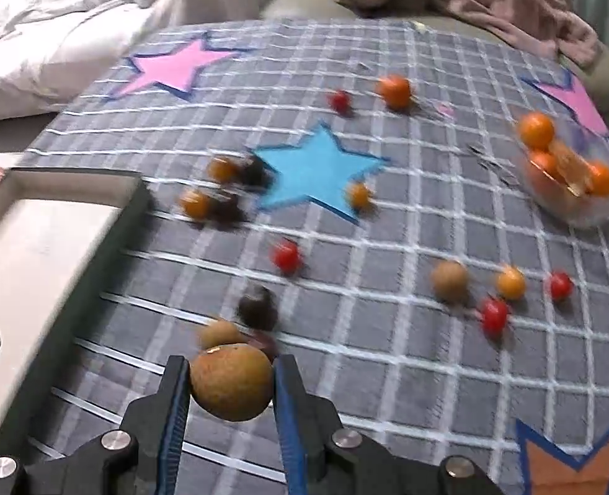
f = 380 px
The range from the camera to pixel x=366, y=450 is 7.2 centimeters.
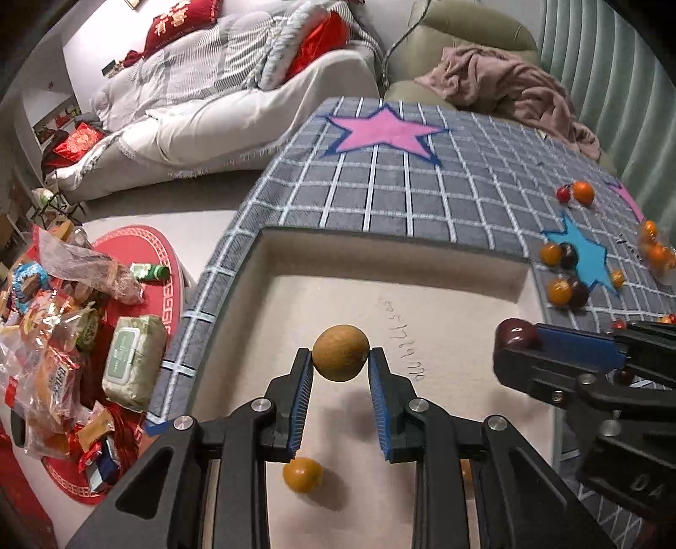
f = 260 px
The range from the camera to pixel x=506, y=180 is 27.1 centimeters.
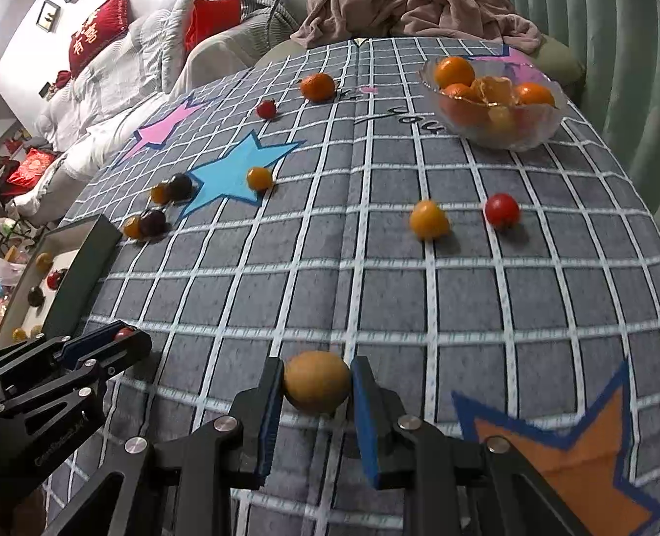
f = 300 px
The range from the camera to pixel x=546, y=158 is 18.6 centimeters.
